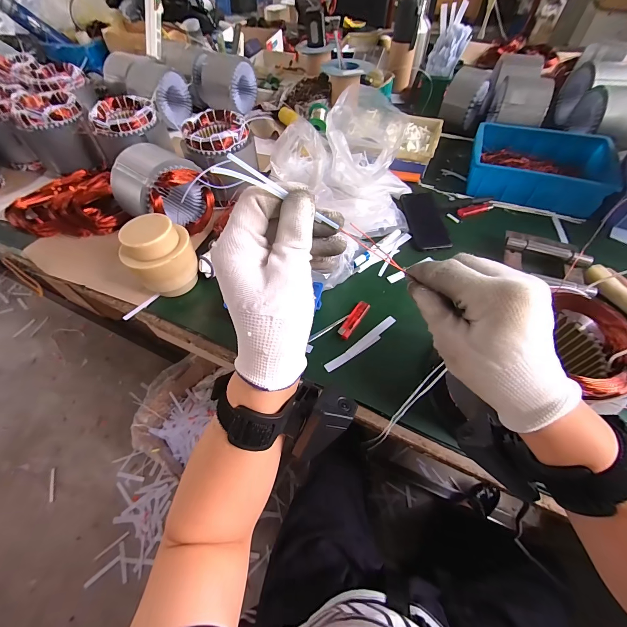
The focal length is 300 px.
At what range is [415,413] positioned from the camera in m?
0.459

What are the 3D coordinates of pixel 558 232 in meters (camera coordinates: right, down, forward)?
(0.555, -0.183, 0.677)

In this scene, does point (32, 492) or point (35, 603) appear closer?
point (35, 603)

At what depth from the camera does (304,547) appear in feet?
1.725

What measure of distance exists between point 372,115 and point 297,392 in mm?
853

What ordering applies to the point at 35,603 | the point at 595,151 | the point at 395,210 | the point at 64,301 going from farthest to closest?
1. the point at 64,301
2. the point at 35,603
3. the point at 595,151
4. the point at 395,210

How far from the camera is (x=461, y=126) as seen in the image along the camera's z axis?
87.2cm

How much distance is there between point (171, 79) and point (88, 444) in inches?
52.90

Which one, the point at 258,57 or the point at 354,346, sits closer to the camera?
the point at 354,346

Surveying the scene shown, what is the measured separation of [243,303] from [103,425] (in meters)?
1.427

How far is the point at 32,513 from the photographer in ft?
3.473

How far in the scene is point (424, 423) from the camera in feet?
1.469

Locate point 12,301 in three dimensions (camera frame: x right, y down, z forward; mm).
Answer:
(-1694, -68, 1683)

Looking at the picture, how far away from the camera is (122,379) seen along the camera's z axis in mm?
1364

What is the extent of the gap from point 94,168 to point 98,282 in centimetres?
43.0

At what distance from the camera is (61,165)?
0.797 m

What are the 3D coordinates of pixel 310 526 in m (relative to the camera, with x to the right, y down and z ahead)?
(-0.006, 0.389, 0.548)

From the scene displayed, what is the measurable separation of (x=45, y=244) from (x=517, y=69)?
1.306 meters

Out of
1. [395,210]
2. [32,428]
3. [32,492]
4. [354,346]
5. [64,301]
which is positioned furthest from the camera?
[64,301]

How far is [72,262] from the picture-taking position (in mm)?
647

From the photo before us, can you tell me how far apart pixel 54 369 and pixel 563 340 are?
182.8 centimetres

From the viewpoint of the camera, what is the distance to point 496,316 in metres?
0.169
